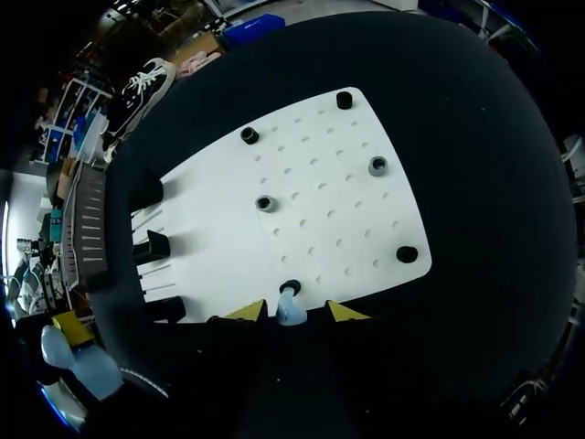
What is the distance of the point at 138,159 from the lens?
0.680 ft

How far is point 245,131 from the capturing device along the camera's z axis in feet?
0.442

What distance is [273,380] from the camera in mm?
141

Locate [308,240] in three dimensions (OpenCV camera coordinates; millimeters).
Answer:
(8, 8, 130)

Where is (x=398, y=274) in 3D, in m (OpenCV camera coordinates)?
(0.069, 0.030, 0.114)

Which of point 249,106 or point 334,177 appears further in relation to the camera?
point 249,106

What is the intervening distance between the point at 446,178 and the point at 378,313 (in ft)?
0.376

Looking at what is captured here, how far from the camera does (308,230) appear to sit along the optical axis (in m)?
0.130

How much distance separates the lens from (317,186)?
0.130m

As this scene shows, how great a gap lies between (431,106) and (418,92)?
1.8 cm

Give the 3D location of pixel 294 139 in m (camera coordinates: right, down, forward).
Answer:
(-0.001, -0.069, 0.136)

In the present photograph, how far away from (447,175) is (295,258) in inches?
5.29

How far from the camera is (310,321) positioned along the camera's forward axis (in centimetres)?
13.3

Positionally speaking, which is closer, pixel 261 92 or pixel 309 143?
pixel 309 143

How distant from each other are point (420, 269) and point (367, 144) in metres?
0.095

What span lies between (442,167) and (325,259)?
0.117 metres

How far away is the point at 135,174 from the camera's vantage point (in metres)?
0.206

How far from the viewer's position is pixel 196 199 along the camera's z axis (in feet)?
0.514

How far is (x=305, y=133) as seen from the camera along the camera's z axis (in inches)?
5.26

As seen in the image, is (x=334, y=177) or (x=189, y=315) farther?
(x=189, y=315)

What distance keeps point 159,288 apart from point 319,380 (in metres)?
0.190
